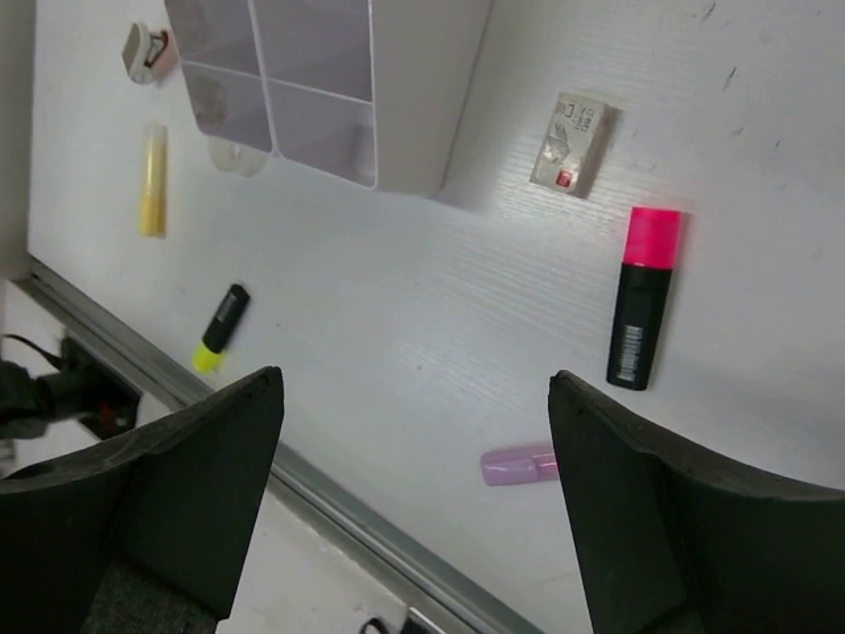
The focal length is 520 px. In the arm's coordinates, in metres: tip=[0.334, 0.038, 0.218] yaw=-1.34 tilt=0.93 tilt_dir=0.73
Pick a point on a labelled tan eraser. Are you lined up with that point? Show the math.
Labelled tan eraser: at (571, 141)
Spot straight below the gripper: (602, 319)
Gap right in the picture ≈ -0.016 m
Gap up in the picture ≈ 0.106 m
Picture right, in the arm's axes = (cos(yaw), sin(yaw)) = (cos(-1.34), sin(-1.34)) = (0.229, -0.973)
Picture up, in the arm's axes = (-sin(yaw), cos(yaw)) = (0.973, 0.229)
Move = gap right · picture right + gap up · picture up = -0.016 · (0.229, -0.973) + 0.106 · (0.973, 0.229) = (0.099, 0.040) m
Target = tip + move = (0.334, 0.038) + (0.099, 0.040) = (0.433, 0.078) m
Length of the move = √(0.099² + 0.040²) = 0.107 m
Lined up (within 0.02 m)? 0.107 ≥ 0.02, so no
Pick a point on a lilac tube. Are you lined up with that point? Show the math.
Lilac tube: at (516, 464)
Spot straight below the gripper: (602, 319)
Gap right in the picture ≈ -0.054 m
Gap up in the picture ≈ -0.102 m
Picture right, in the arm's axes = (cos(yaw), sin(yaw)) = (cos(-1.34), sin(-1.34)) = (0.229, -0.973)
Picture up, in the arm's axes = (-sin(yaw), cos(yaw)) = (0.973, 0.229)
Move = gap right · picture right + gap up · picture up = -0.054 · (0.229, -0.973) + (-0.102) · (0.973, 0.229) = (-0.112, 0.029) m
Target = tip + move = (0.334, 0.038) + (-0.112, 0.029) = (0.222, 0.067) m
Length of the move = √((-0.112)² + 0.029²) = 0.116 m
Lined up (within 0.02 m)? 0.116 ≥ 0.02, so no
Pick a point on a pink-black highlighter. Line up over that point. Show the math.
Pink-black highlighter: at (643, 316)
Spot straight below the gripper: (602, 319)
Gap right in the picture ≈ 0.027 m
Gap up in the picture ≈ 0.005 m
Picture right, in the arm's axes = (cos(yaw), sin(yaw)) = (cos(-1.34), sin(-1.34)) = (0.229, -0.973)
Picture up, in the arm's axes = (-sin(yaw), cos(yaw)) = (0.973, 0.229)
Move = gap right · picture right + gap up · picture up = 0.027 · (0.229, -0.973) + 0.005 · (0.973, 0.229) = (0.011, -0.025) m
Target = tip + move = (0.334, 0.038) + (0.011, -0.025) = (0.345, 0.013) m
Length of the move = √(0.011² + (-0.025)²) = 0.027 m
Lined up to begin with (within 0.02 m)? 0.027 ≥ 0.02, so no
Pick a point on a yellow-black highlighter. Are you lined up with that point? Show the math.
Yellow-black highlighter: at (222, 328)
Spot straight below the gripper: (602, 319)
Gap right in the picture ≈ -0.358 m
Gap up in the picture ≈ -0.029 m
Picture right, in the arm's axes = (cos(yaw), sin(yaw)) = (cos(-1.34), sin(-1.34)) = (0.229, -0.973)
Picture up, in the arm's axes = (-sin(yaw), cos(yaw)) = (0.973, 0.229)
Move = gap right · picture right + gap up · picture up = -0.358 · (0.229, -0.973) + (-0.029) · (0.973, 0.229) = (-0.110, 0.342) m
Target = tip + move = (0.334, 0.038) + (-0.110, 0.342) = (0.224, 0.380) m
Length of the move = √((-0.110)² + 0.342²) = 0.359 m
Lined up (within 0.02 m)? 0.359 ≥ 0.02, so no
